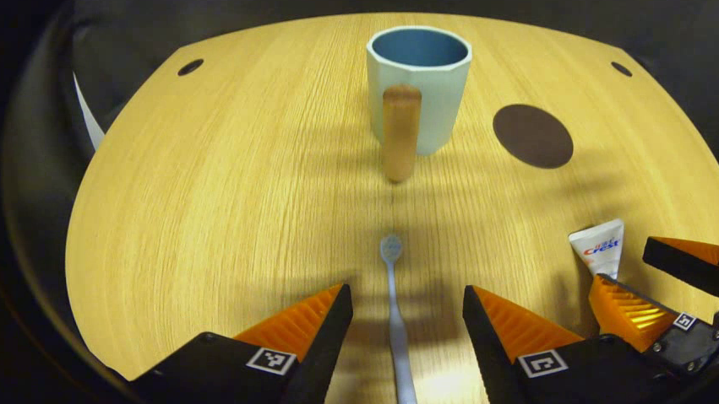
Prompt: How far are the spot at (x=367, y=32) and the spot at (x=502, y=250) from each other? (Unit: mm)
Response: 410

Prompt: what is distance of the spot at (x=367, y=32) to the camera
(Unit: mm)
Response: 359

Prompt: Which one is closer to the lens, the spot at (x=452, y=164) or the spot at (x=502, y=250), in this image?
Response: spot at (x=502, y=250)

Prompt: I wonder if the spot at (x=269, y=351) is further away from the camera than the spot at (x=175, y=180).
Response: no

